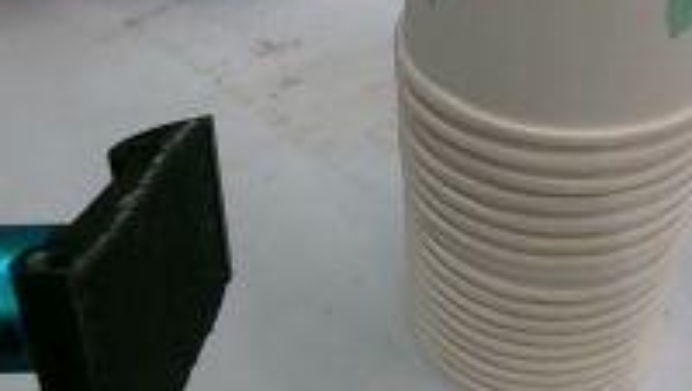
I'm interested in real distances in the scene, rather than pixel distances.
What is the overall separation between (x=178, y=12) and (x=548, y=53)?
28.0cm

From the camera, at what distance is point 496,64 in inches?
5.10

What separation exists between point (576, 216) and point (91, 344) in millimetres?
97

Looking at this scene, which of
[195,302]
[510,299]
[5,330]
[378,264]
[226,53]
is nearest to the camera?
[5,330]

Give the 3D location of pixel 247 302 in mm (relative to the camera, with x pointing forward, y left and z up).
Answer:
(232, 29, -33)

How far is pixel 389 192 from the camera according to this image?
263mm

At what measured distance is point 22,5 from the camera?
38.8 centimetres

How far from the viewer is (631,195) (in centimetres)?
14.0

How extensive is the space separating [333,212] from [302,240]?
1.6cm

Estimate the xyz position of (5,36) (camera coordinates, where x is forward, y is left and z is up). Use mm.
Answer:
(366, 156, 74)

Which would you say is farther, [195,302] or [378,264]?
[378,264]

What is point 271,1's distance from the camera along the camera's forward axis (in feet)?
1.23

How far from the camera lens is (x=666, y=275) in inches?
6.62

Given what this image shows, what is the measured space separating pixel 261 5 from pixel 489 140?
0.26 m

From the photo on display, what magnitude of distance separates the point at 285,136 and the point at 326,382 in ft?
0.37

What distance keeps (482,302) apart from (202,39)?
0.23 m

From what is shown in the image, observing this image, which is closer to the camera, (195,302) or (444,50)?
(195,302)

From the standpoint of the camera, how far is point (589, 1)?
0.386ft

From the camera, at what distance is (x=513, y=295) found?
16.2 cm

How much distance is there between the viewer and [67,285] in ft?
0.24

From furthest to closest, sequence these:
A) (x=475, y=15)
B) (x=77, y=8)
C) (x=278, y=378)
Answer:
(x=77, y=8) → (x=278, y=378) → (x=475, y=15)

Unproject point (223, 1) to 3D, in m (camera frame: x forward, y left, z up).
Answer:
(0.377, 0.059, 0.095)

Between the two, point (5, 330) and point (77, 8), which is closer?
point (5, 330)
